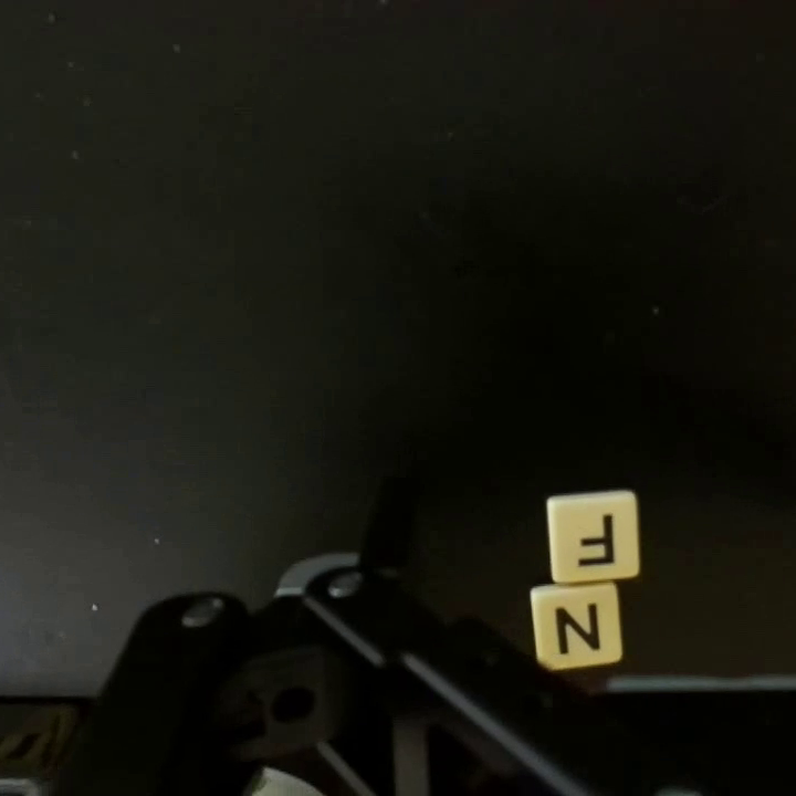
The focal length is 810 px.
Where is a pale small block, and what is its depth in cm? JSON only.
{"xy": [593, 521], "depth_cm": 17.7}
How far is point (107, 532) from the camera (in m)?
0.175
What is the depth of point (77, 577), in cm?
17.7
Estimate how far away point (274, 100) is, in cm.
15.7
